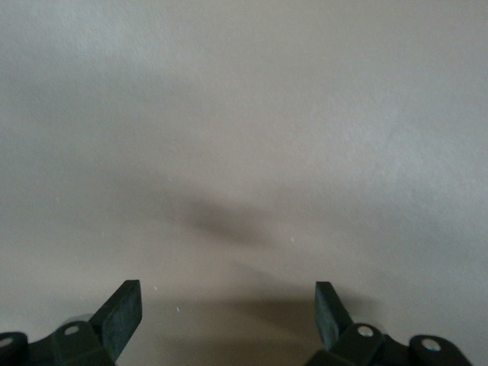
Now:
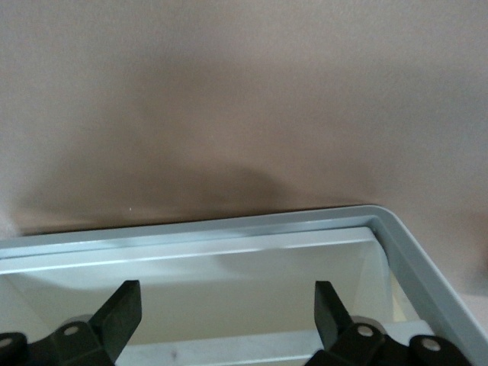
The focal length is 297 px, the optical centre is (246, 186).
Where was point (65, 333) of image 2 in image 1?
on the gripper
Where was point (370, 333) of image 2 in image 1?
on the gripper
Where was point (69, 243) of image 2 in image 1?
out of view
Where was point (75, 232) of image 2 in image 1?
out of view
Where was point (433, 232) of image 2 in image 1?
out of view
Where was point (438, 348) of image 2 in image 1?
on the gripper
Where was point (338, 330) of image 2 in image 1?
on the gripper
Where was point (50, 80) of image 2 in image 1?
out of view
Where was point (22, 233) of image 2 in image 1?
out of view
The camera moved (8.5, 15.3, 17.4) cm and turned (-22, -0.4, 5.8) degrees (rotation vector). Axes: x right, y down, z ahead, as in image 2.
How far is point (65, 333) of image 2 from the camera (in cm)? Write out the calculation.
Same point in image 1: it moves with the camera, so can't triangulate
Depth by eye ~ 10.2 cm
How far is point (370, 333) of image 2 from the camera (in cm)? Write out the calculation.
Same point in image 1: it moves with the camera, so can't triangulate
Depth by eye ~ 10.3 cm
